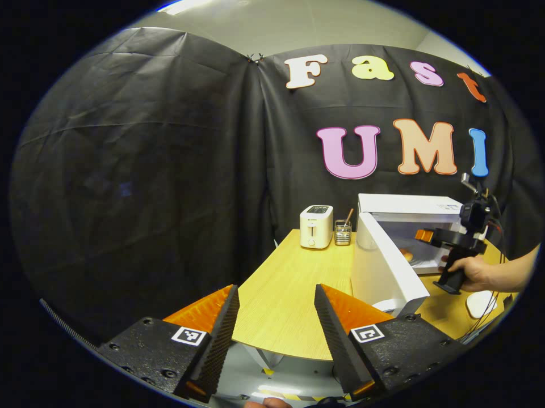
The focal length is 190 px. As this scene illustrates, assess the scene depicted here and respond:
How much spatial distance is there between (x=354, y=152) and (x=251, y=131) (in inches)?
20.14

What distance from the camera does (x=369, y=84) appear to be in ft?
2.075

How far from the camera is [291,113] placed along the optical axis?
0.857 m

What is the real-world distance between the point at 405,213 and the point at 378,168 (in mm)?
444

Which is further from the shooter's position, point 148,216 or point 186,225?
point 186,225

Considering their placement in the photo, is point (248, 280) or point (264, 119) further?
point (264, 119)

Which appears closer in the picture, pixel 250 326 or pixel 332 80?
pixel 250 326

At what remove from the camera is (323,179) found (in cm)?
86.2

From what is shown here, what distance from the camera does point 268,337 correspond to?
0.915 feet

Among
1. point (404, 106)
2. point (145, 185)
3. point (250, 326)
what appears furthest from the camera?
point (404, 106)

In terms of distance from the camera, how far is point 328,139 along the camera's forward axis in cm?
80.4

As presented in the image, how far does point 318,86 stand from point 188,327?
1096mm

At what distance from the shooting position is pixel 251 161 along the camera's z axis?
33.00 inches

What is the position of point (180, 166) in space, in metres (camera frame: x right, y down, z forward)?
(-0.299, -0.139, 0.523)

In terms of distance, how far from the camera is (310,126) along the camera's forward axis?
0.830 meters

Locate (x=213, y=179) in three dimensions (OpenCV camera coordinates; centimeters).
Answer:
(-22.0, -10.2, 64.3)

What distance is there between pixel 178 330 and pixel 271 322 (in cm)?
35.5

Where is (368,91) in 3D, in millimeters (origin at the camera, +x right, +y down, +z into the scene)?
(479, -647, 647)

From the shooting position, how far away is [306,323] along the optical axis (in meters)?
0.315

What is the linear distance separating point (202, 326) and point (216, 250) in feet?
1.944

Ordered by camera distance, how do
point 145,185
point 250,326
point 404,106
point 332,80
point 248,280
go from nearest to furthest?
point 250,326
point 145,185
point 248,280
point 404,106
point 332,80

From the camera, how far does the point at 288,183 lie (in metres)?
0.944

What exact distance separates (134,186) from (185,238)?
0.248 m
